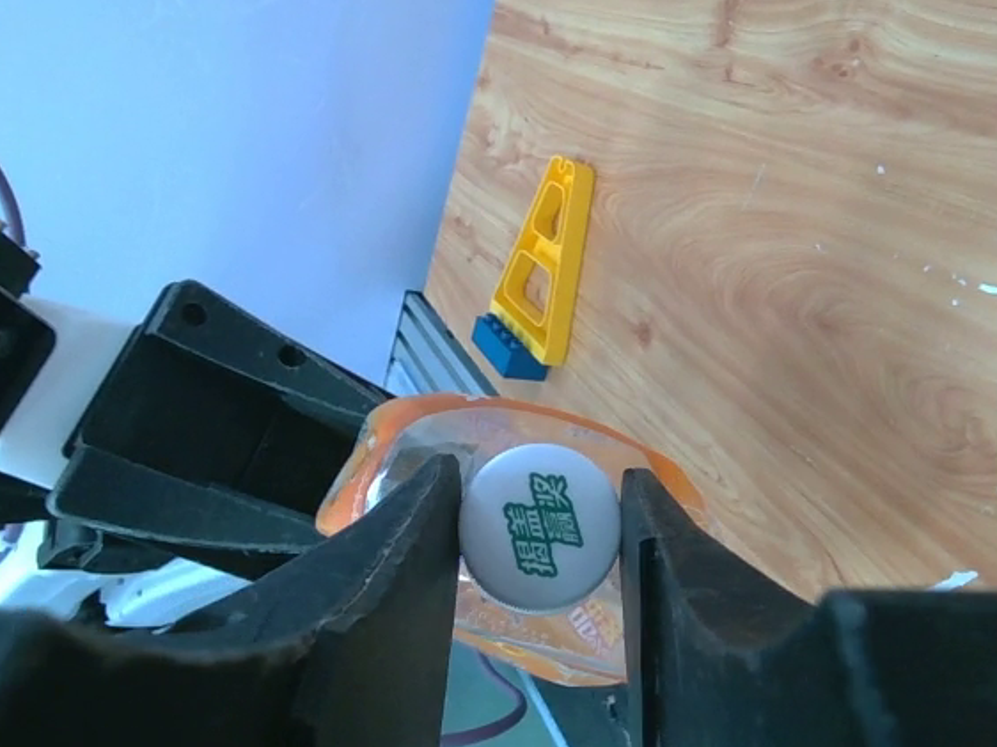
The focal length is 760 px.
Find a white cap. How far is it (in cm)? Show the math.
Pixel: (540, 511)
Endpoints: (540, 444), (540, 613)
Size in the image = 613 − 444 = 169 px
Real size ≈ 2.9 cm
Distance = focal length × real size / size in the image = 760 × 2.9 / 169 = 13.0 cm
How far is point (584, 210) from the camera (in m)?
0.48
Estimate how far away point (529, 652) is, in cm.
17.4
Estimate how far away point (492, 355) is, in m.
0.52
